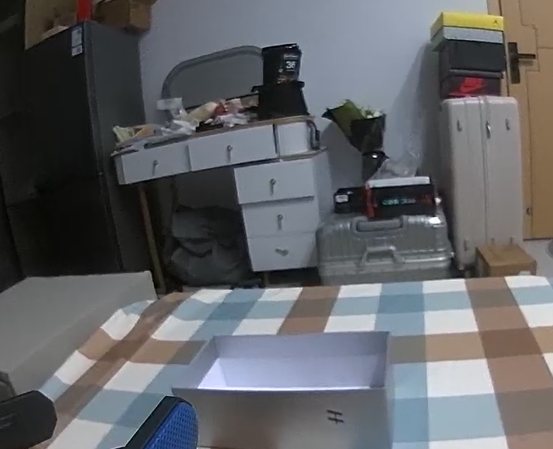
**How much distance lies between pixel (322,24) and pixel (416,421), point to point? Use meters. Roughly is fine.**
2.05 m

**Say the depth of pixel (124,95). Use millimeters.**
2179 mm

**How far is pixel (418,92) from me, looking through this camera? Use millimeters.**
1971 mm

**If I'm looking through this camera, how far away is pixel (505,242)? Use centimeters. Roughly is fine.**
154 cm

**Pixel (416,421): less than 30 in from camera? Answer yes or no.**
yes

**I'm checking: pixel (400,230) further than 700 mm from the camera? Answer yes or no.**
yes

